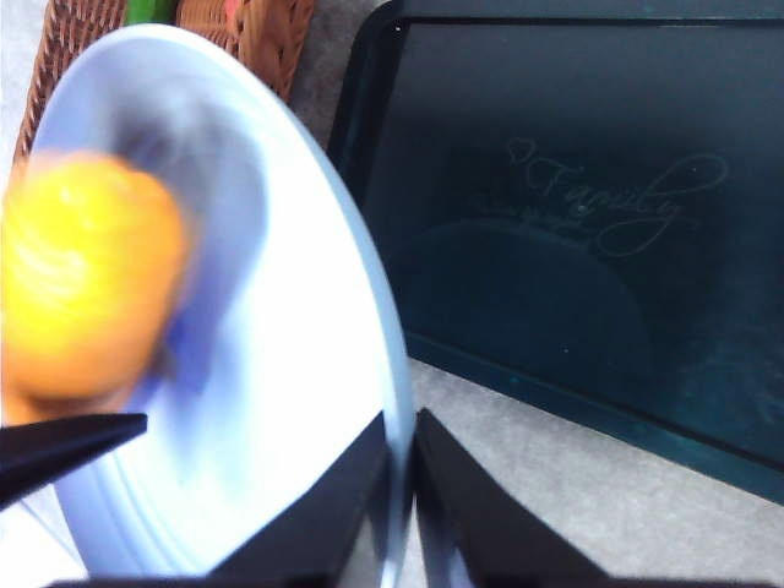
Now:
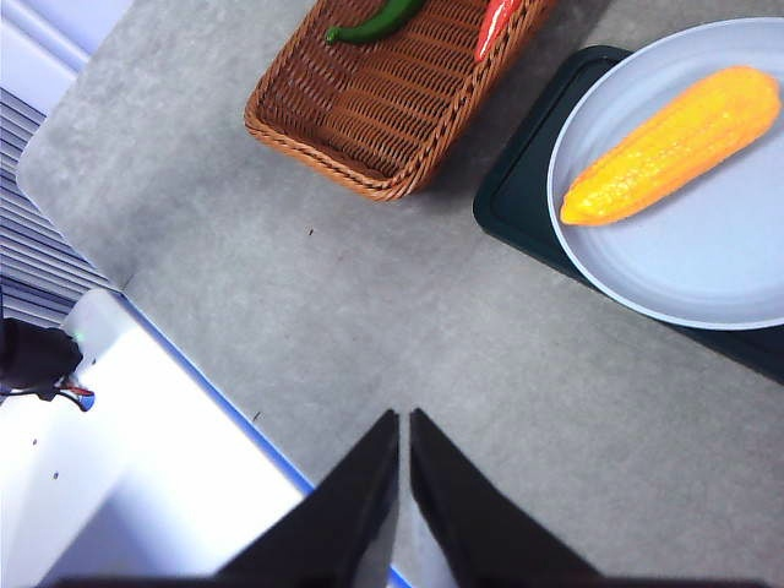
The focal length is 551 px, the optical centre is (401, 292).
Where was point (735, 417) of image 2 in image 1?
[720, 565]
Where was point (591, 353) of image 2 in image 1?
hidden
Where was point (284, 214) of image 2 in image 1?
hidden
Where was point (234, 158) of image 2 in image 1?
hidden
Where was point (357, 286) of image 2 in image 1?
hidden
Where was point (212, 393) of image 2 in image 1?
out of view
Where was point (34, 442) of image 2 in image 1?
out of view
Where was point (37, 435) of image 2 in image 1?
out of view
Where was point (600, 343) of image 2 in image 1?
[504, 466]
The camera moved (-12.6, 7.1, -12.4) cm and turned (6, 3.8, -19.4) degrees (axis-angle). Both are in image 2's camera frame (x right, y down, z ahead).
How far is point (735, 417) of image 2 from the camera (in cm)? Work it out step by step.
Same point in image 1: (720, 565)
Lens distortion: small
With the camera's turn undone = (720, 565) rotated by (-6, -3.8, 19.4) degrees = (573, 721)
Shift in y = 721 - 417 = 304 px
Pixels from centre = 721 - 292 = 429 px
Depth = (focal length · move down - pixels from centre · move ahead) / shift = (551 · 7.1 - 429 · (-12.4)) / 304 = (3912.1 - (-5319.6)) / 304 = 9231.7 / 304 = 30.4 cm
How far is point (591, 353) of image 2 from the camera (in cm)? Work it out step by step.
Same point in image 1: hidden, so can't triangulate
Depth ≈ 34.5 cm
